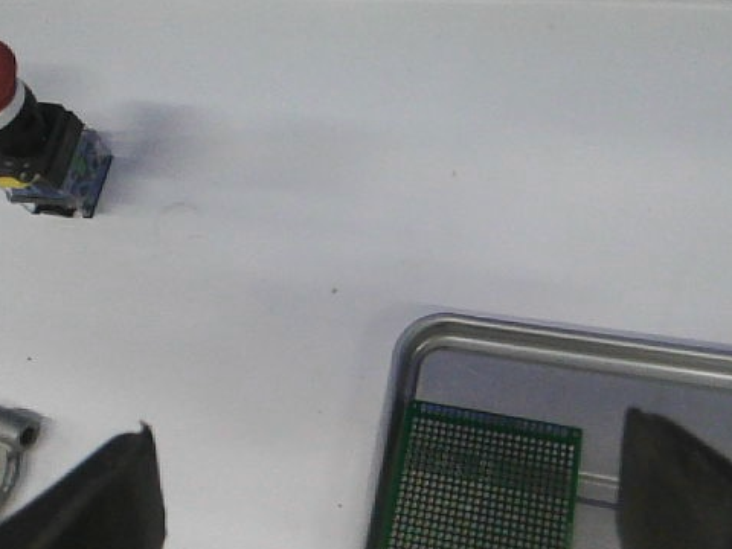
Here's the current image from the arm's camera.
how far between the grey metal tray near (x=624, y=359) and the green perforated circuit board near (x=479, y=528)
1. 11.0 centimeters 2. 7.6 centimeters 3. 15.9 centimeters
2.

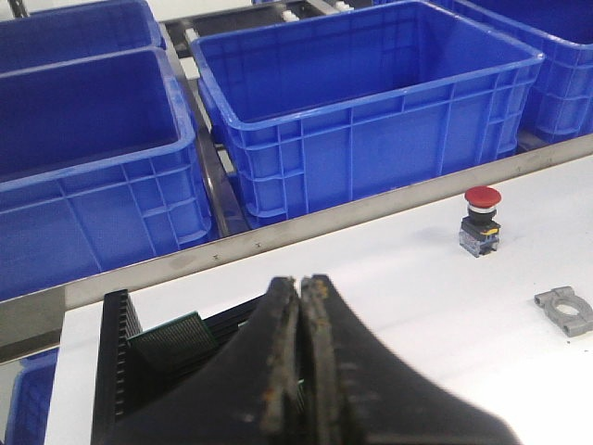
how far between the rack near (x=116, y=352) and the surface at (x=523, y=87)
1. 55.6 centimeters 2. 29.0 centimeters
1.

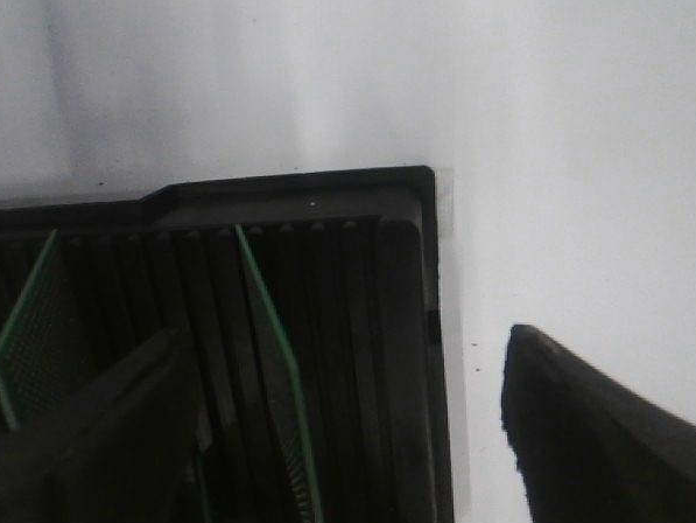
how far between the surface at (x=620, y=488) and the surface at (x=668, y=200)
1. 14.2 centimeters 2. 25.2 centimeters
1.

